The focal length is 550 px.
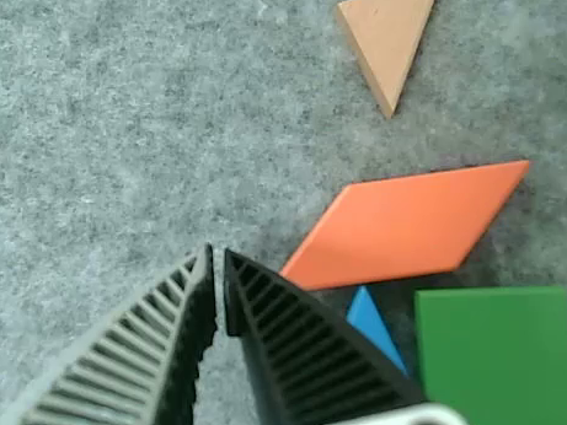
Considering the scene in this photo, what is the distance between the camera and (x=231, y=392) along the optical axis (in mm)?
148

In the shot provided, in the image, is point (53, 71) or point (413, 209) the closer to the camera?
point (413, 209)

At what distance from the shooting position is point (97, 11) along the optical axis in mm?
164

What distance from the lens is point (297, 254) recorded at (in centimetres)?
13.9

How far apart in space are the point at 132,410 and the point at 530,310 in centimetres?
9.9

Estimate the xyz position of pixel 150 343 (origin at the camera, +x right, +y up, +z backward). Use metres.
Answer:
(-0.023, -0.023, -0.096)

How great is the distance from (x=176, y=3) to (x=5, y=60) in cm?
5.4

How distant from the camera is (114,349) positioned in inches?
3.67

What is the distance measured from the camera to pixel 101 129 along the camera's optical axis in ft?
0.519

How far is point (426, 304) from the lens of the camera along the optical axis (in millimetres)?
139

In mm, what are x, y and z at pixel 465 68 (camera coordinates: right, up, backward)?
(51, 40, -155)

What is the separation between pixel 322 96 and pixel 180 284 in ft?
0.231

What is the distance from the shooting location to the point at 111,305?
0.495 feet

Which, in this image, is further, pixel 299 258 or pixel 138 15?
pixel 138 15

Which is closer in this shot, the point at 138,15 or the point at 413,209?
the point at 413,209

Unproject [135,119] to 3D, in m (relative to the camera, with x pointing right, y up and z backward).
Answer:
(-0.043, 0.027, -0.158)

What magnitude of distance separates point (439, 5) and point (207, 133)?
0.248 ft

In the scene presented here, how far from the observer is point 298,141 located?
15.4 cm

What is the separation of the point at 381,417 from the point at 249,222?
0.267 ft

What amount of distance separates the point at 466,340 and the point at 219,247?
67mm

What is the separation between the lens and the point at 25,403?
0.083 m
